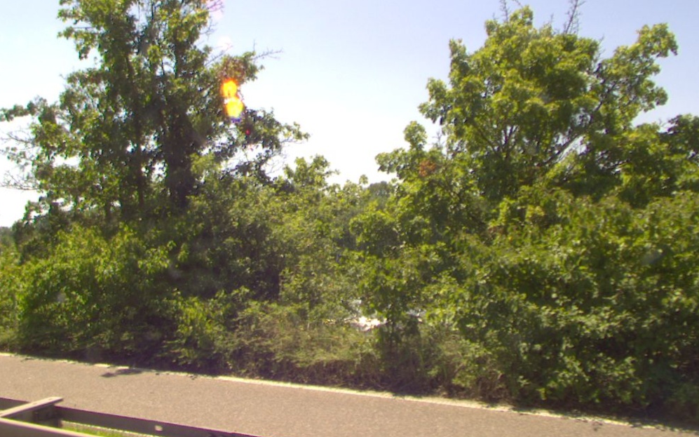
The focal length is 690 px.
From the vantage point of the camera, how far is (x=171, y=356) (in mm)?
7363

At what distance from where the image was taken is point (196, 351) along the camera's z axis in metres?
7.23

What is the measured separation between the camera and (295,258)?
792 cm

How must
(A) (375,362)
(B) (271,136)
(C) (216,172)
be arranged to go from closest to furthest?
(A) (375,362) < (C) (216,172) < (B) (271,136)

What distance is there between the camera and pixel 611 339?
5.69 metres

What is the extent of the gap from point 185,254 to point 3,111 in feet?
37.2

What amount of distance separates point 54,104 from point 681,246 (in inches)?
594

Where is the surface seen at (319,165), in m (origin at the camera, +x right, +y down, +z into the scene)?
(-0.49, -0.79, 10.71)

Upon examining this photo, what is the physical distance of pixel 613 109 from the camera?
8.88 metres

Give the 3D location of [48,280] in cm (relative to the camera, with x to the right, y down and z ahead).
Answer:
(-393, 76, 859)

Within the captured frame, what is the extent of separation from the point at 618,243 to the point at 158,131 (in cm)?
708

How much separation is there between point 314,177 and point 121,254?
131 inches

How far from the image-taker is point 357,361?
629 centimetres

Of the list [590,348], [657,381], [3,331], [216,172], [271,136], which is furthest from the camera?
[271,136]

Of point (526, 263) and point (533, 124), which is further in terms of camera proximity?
point (533, 124)

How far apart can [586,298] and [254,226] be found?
12.7 feet

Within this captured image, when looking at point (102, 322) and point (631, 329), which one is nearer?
point (631, 329)

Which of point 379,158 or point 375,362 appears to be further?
point 379,158

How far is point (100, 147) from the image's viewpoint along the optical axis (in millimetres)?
9996

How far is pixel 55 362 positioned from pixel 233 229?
2637 mm

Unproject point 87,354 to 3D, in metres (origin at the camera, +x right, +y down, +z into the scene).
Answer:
(-3.22, 1.60, 8.09)

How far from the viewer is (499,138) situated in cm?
1003

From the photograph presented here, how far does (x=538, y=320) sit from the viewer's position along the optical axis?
5.65 meters
